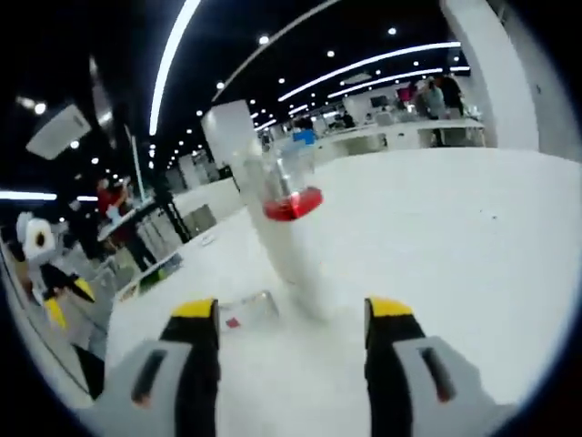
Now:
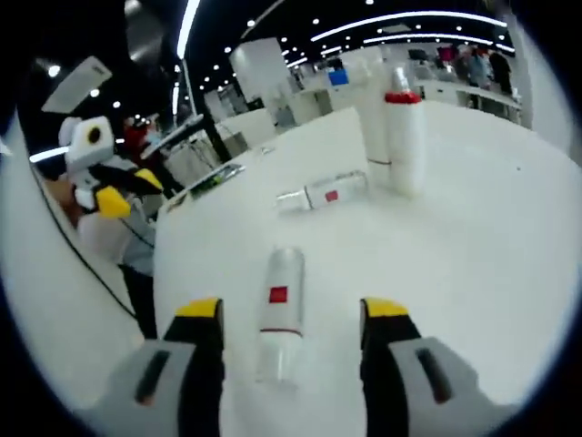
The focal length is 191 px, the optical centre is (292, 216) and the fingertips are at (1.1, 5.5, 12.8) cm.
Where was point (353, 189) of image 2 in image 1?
[256, 316]
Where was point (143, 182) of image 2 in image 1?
[81, 291]
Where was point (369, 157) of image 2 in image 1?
[279, 274]
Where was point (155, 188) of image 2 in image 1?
[90, 298]
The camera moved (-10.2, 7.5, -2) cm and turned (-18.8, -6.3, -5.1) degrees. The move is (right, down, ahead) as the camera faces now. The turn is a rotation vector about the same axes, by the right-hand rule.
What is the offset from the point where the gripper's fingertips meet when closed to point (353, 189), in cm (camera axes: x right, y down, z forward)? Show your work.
Same point in image 1: (256, 316)
Lens distortion: too large to triangulate
Depth ≈ 23.7 cm
Right of the camera ≈ 7.9 cm
Down from the camera ≈ -3.4 cm
Offset = (right, down, depth) − fingertips = (7.9, -3.4, 23.7) − (1.1, 5.5, 12.8) = (6.8, -8.9, 10.9) cm
Would the fingertips close on that exact spot? no
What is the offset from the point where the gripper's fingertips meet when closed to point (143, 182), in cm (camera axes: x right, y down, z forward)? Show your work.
Same point in image 1: (81, 291)
Lens distortion: too large to triangulate
Depth ≈ 17.4 cm
Right of the camera ≈ -17.9 cm
Down from the camera ≈ -4.0 cm
Offset = (right, down, depth) − fingertips = (-17.9, -4.0, 17.4) − (1.1, 5.5, 12.8) = (-19.0, -9.5, 4.6) cm
Would the fingertips close on that exact spot? no
